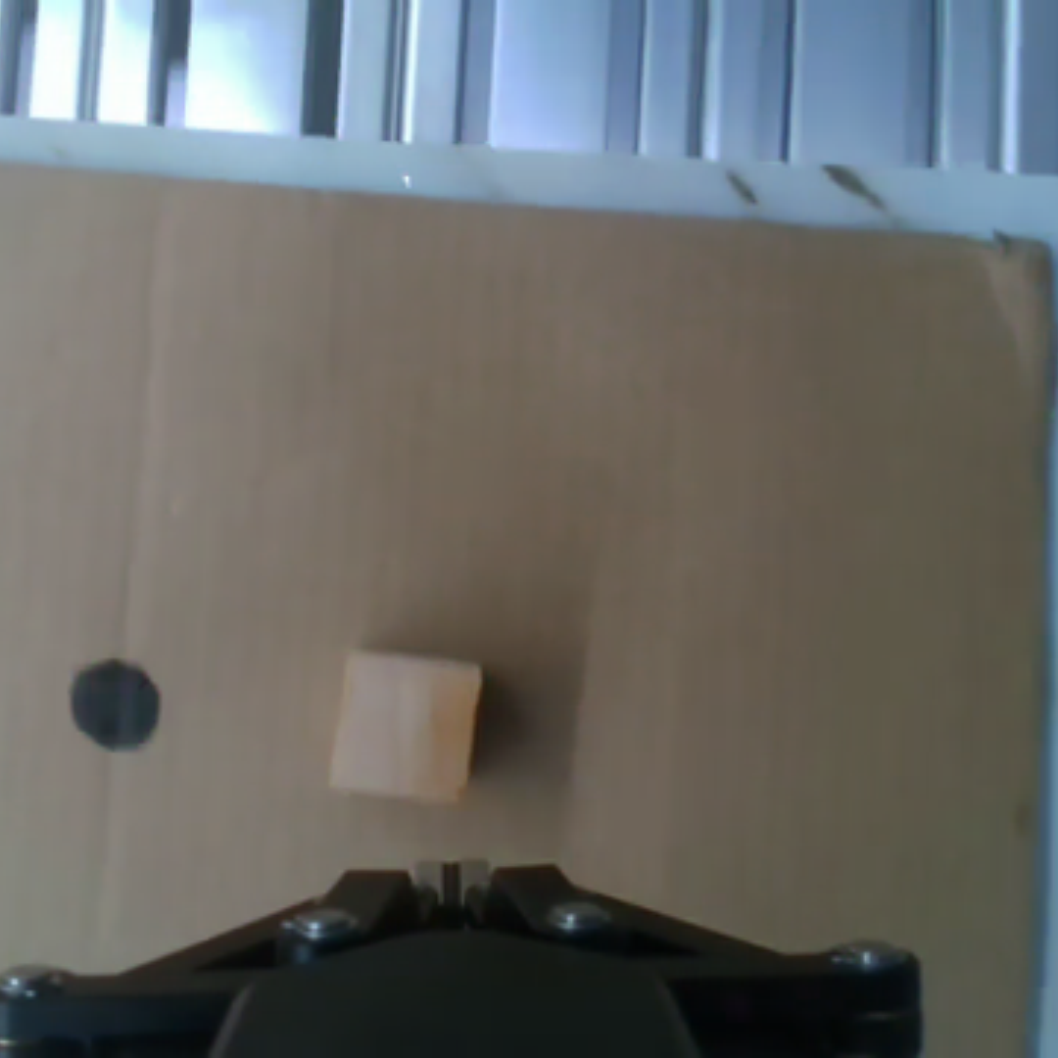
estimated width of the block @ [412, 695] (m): 0.030
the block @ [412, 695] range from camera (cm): 29.7
